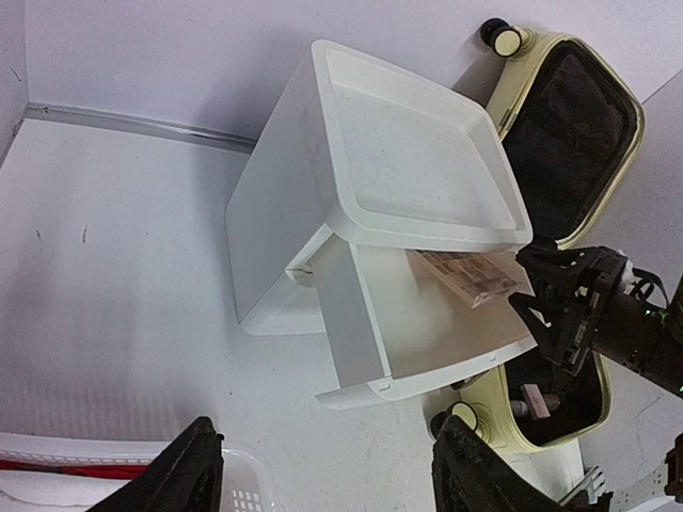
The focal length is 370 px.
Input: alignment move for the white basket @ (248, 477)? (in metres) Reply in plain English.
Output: To point right at the white basket @ (248, 477), I need to shift 0.071 m to the left and 0.200 m down.
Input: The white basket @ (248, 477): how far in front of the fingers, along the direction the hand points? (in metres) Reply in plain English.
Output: For the fingertips to be even with the white basket @ (248, 477), the arm must advance 0.094 m.
